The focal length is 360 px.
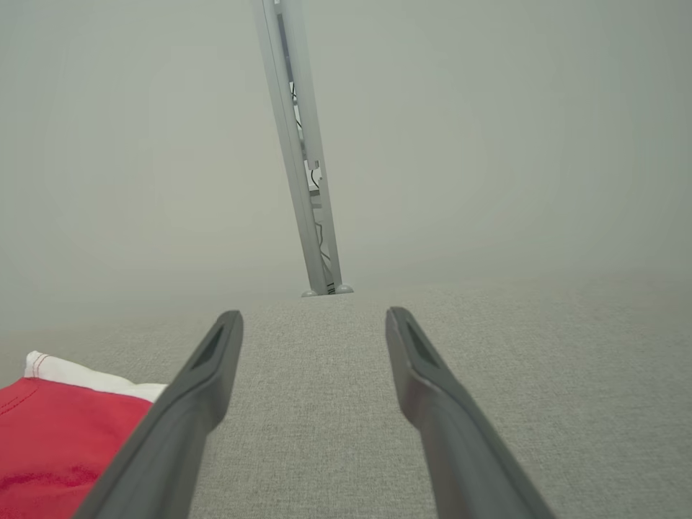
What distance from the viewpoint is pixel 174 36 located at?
58.4 centimetres

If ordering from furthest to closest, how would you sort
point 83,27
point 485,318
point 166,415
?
point 83,27 → point 485,318 → point 166,415

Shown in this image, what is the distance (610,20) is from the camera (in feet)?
1.86

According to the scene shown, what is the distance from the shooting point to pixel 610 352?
287mm

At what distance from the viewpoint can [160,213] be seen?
2.281 feet

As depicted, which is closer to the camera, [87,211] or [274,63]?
[274,63]

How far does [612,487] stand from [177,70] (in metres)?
0.74

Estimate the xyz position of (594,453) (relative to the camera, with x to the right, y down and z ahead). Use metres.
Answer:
(0.142, 0.111, 0.206)

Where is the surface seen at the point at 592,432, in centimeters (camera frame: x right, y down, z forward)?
(14.8, 10.4, 21.9)

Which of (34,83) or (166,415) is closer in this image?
(166,415)

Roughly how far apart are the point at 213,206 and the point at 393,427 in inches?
23.03

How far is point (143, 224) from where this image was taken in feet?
2.31

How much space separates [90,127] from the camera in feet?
2.09

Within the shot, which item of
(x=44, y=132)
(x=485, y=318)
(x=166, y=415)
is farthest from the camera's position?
(x=44, y=132)

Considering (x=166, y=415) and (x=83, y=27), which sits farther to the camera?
(x=83, y=27)

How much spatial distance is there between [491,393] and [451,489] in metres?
0.21

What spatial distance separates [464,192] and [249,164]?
39.3 centimetres

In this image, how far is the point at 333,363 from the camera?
30.2cm

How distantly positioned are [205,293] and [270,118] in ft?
1.28

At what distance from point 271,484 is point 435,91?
0.61 meters

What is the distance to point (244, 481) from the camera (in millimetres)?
204

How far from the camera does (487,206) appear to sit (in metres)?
0.68

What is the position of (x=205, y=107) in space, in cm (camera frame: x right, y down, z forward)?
(-24.8, -26.8, 62.5)
